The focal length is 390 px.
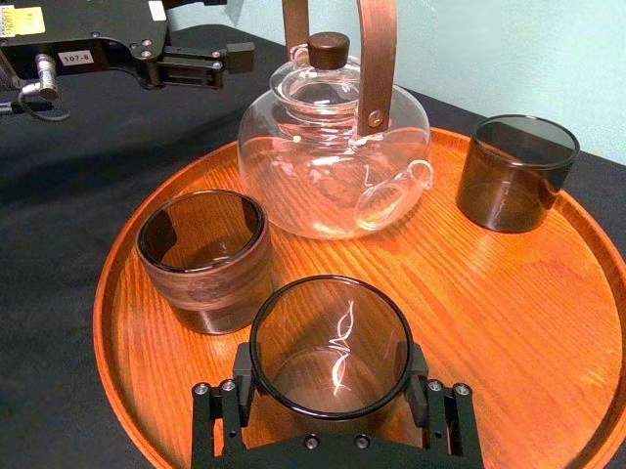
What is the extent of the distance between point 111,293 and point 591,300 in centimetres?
29.6

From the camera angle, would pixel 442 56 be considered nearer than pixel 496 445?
No

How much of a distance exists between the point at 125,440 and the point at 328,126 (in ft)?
0.66

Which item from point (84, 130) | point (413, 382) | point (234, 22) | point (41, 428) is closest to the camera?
point (413, 382)

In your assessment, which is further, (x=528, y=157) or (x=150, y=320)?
(x=528, y=157)

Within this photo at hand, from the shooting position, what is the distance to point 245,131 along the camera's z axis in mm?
264

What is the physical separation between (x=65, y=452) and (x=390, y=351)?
166mm

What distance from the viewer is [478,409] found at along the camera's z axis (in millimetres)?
187

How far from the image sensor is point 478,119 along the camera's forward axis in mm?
407

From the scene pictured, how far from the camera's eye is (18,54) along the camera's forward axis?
0.749ft

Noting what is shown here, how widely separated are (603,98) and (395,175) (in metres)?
0.23

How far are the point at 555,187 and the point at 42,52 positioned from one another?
0.33 m

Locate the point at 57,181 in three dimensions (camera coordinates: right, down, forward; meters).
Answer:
(-0.244, -0.056, 0.361)

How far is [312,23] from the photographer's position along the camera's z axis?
547mm

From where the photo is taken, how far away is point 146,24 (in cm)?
24.5

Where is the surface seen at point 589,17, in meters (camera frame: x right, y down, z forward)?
(0.222, -0.182, 0.310)

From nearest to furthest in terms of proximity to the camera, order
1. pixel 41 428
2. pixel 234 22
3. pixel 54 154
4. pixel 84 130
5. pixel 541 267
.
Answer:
pixel 41 428 → pixel 541 267 → pixel 54 154 → pixel 84 130 → pixel 234 22

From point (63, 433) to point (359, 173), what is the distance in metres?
0.21

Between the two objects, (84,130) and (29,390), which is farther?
(84,130)

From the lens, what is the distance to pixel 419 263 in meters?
0.26

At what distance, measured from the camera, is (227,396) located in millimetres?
150

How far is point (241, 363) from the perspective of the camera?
0.16 meters

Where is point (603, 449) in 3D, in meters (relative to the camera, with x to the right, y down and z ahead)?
(0.120, 0.087, 0.159)
